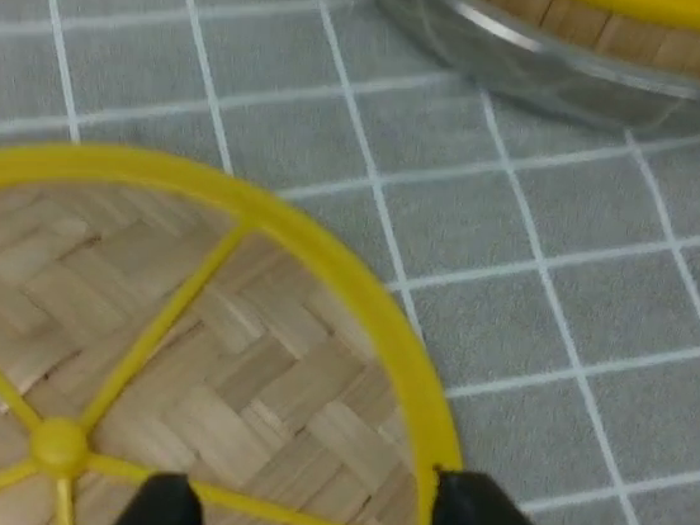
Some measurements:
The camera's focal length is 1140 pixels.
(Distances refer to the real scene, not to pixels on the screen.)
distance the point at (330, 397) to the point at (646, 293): 11.8cm.
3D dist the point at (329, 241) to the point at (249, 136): 5.4cm.
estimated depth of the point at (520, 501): 33.2cm.
